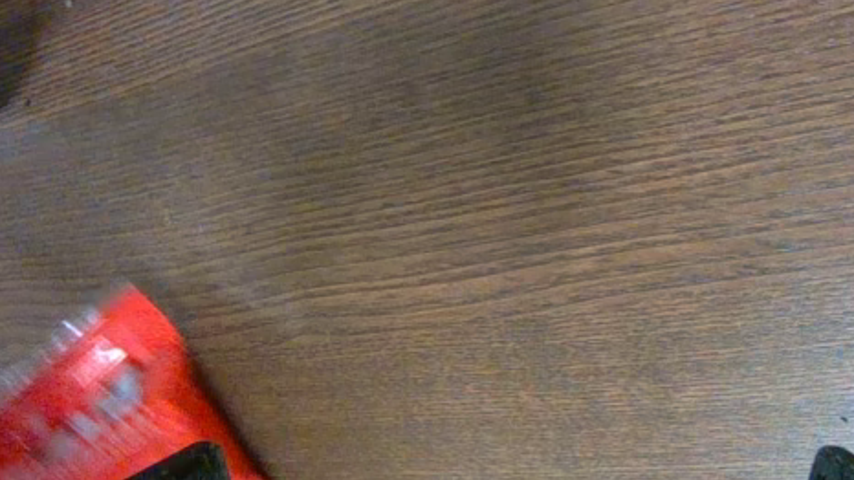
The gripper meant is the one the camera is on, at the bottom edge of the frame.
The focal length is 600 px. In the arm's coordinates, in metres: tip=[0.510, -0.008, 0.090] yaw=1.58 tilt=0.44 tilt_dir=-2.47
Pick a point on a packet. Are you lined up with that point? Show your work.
Packet: pixel (131, 425)
Spot straight below the gripper: (601, 343)
Error right in the image ≈ -0.180 m
Error up in the image ≈ -0.042 m
Image right, in the arm's axes = (cos(yaw), sin(yaw)) = (cos(1.58), sin(1.58)) = (-0.009, 1.000)
Image up, in the arm's axes = (-sin(yaw), cos(yaw)) = (-1.000, -0.009)
Move = error right × image right + error up × image up = -0.180 × (-0.009, 1.000) + (-0.042) × (-1.000, -0.009) = (0.044, -0.180) m
Target = tip + move = (0.510, -0.008) + (0.044, -0.180) = (0.554, -0.188) m
Length of the move = √(0.044² + (-0.180)²) = 0.185 m
Lined up (within 0.02 m)? 0.185 ≥ 0.02, so no
